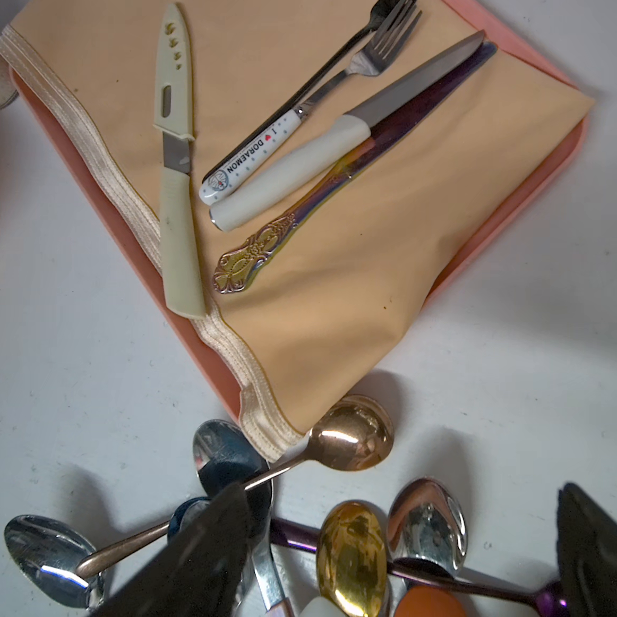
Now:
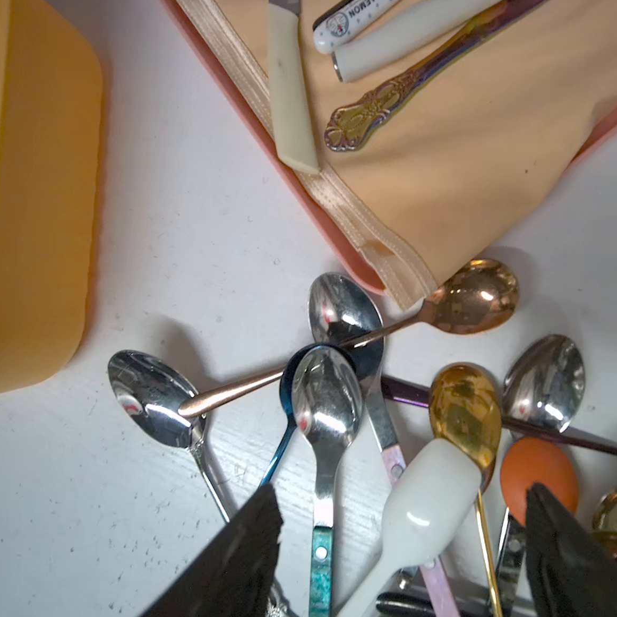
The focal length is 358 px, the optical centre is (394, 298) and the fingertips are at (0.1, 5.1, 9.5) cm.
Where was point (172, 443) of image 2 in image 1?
[71, 604]
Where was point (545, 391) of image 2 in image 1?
[416, 549]
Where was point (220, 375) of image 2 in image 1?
[122, 525]
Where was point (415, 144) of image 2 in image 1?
[289, 283]
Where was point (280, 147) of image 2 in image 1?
[167, 298]
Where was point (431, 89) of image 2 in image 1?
[307, 228]
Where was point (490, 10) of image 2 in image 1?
[355, 150]
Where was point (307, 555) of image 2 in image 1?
out of view
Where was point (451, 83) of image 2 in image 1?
[327, 219]
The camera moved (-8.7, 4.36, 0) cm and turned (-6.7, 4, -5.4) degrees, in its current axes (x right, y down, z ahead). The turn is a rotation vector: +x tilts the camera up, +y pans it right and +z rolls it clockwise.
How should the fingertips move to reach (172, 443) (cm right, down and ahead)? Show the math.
Match in image 1: (71, 604)
Lens distortion: small
Without the rotation = (71, 604) rotated by (6.7, -4, 5.4) degrees = (28, 524)
Shift in x = 28 − 172 = -144 px
Pixels from centre = 28 − 394 = -366 px
Depth = (focal length × move right − pixels from centre × move ahead) / shift = (358 × (-8.7) − (-366) × 0) / (-144) = (-3114.6 − 0) / (-144) = -3114.6 / (-144) = 21.6 cm
Right of the camera ≈ -13.4 cm
Down from the camera ≈ 8.2 cm
From the fingertips = (right, down, depth) − fingertips = (-13.4, 8.2, 21.6) − (0.1, 5.1, 9.5) = (-13.5, 3.1, 12.1) cm
Between the fingers? no
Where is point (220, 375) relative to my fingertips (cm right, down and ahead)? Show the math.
Match in image 1: (122, 525)
Lens distortion: small
Without the rotation = (122, 525) rotated by (6.7, -4, 5.4) degrees = (80, 454)
Shift in x = 80 − 220 = -140 px
Pixels from centre = 80 − 394 = -314 px
Depth = (focal length × move right − pixels from centre × move ahead) / shift = (358 × (-8.7) − (-314) × 0) / (-140) = (-3114.6 − 0) / (-140) = -3114.6 / (-140) = 22.2 cm
Right of the camera ≈ -10.8 cm
Down from the camera ≈ 4.4 cm
From the fingertips = (right, down, depth) − fingertips = (-10.8, 4.4, 22.2) − (0.1, 5.1, 9.5) = (-10.9, -0.7, 12.7) cm
Between the fingers? no
